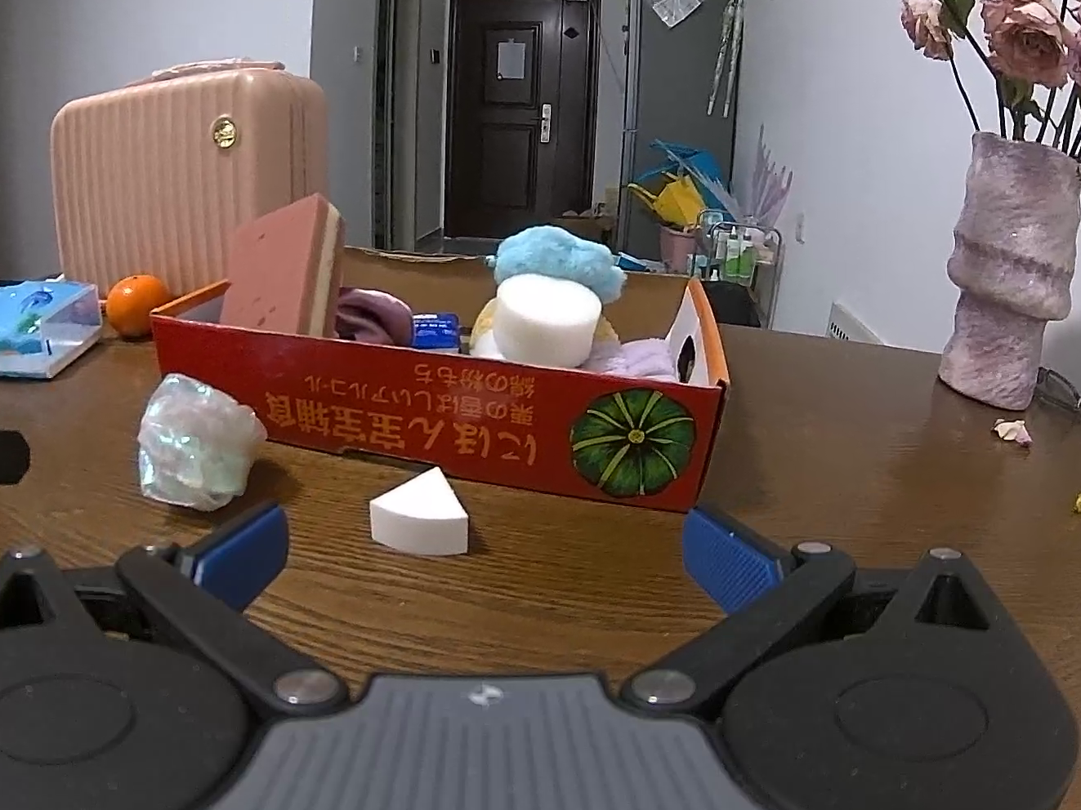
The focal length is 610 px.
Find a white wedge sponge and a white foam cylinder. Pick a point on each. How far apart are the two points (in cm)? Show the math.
White wedge sponge: at (420, 518), depth ≈ 25.2 cm
White foam cylinder: at (547, 319), depth ≈ 33.1 cm
Difference in the image plane ≈ 10.9 cm
Depth difference = 33.1 − 25.2 = 7.9 cm
Total distance = √(difference in the image plane² + depth difference²) = √(10.9² + 7.9²) = 13.5 cm
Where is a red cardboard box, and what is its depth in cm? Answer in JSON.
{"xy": [574, 433], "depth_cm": 28.6}
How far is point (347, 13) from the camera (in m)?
2.760
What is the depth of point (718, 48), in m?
2.533
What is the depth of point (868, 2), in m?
1.040
